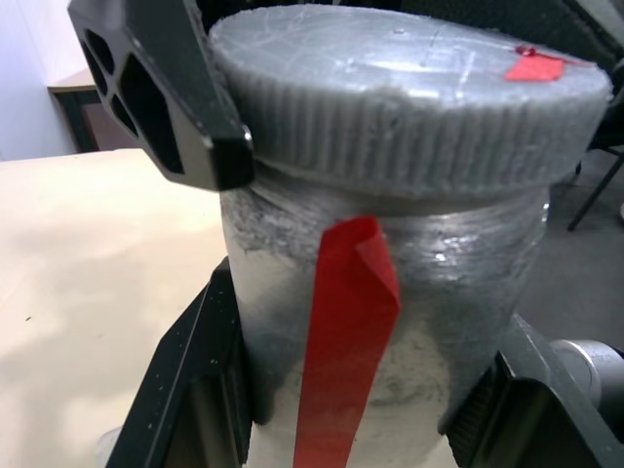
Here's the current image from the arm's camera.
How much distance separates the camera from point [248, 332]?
0.06 m
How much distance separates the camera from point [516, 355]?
0.06 m
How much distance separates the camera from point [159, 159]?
0.06 m
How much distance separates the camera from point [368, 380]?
0.06 m
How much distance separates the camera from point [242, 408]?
0.07 m
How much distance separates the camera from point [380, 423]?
0.06 m
